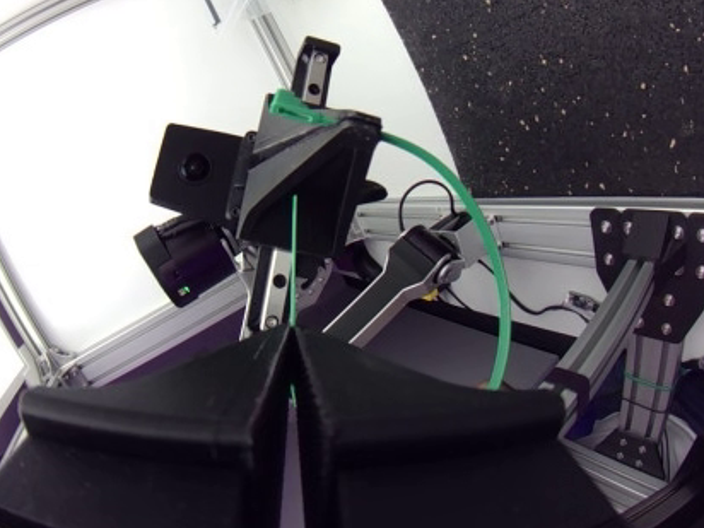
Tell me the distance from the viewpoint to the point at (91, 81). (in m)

0.592 m

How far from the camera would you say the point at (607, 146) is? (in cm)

33.0 cm

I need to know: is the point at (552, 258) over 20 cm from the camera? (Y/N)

Y

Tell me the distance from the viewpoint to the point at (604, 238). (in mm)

360 mm

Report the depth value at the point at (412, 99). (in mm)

555 mm

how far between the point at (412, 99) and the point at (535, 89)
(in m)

0.228 m

